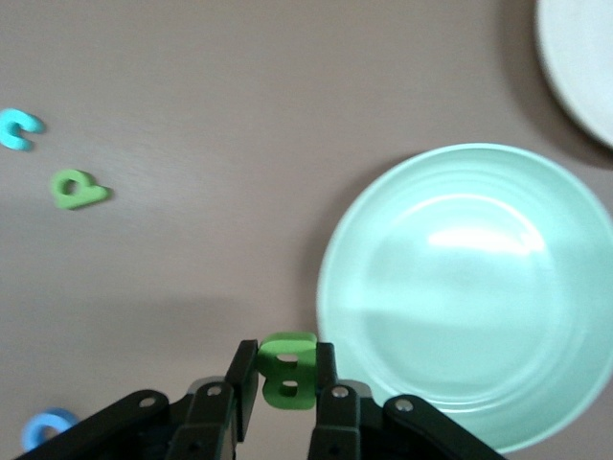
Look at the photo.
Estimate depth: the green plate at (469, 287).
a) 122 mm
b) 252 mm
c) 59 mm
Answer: b
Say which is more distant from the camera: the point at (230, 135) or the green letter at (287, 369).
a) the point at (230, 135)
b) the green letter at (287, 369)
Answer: a
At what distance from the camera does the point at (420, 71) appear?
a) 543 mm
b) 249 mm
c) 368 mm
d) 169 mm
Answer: b
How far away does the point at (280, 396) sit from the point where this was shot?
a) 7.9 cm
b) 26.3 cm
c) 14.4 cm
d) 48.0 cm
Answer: c
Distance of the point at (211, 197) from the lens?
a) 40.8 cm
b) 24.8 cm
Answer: b
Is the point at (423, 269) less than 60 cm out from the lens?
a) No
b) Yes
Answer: b
